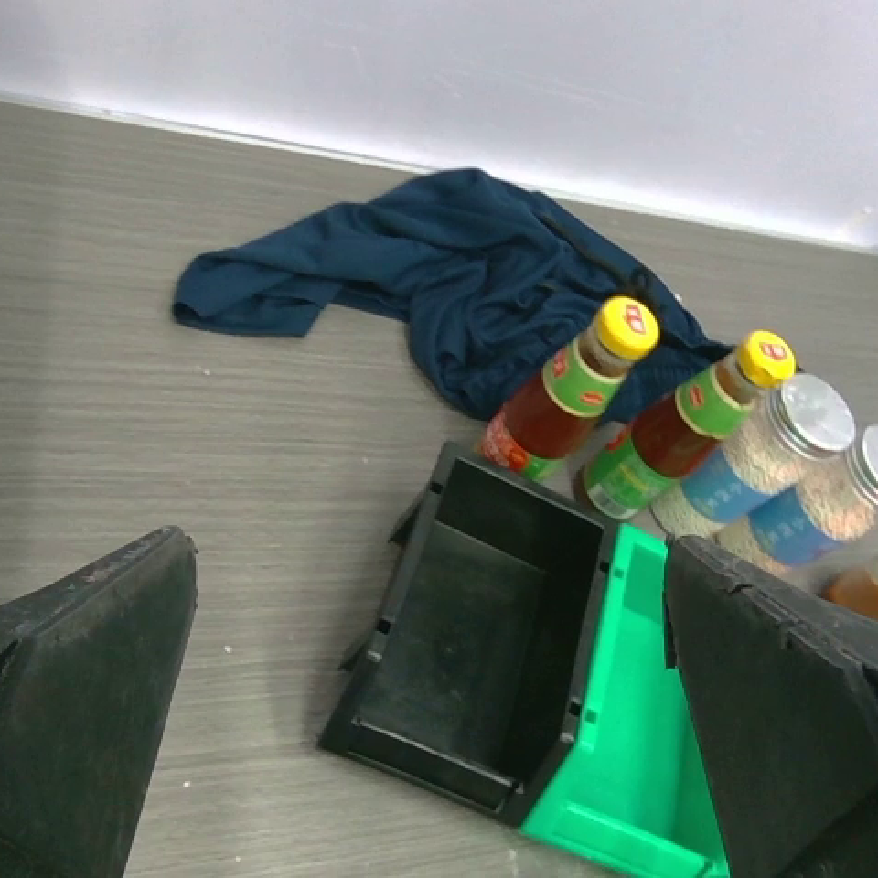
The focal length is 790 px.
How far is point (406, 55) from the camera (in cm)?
62.6
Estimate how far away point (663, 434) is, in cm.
49.7
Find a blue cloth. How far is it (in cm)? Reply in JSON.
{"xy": [465, 256], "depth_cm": 61.1}
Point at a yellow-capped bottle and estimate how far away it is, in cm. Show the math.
Position in the image: (540, 428)
Opposite edges: (546, 362), (599, 415)
Size in pixels = √((599 - 546)² + (415 - 362)²) = 75 px
Actual size ≈ 4.3 cm
Depth = focal length × actual size / size in pixels = 790 × 4.3 / 75 = 45.3 cm
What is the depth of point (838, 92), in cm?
72.4
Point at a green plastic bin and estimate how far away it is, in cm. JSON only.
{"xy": [653, 803], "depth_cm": 48.6}
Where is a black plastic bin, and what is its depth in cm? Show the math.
Position in the image: (460, 705)
Opposite edges: (422, 785), (544, 489)
Size in pixels = √((544 - 422)² + (785 - 489)²) = 320 px
Actual size ≈ 18.0 cm
Depth = focal length × actual size / size in pixels = 790 × 18.0 / 320 = 44.4 cm
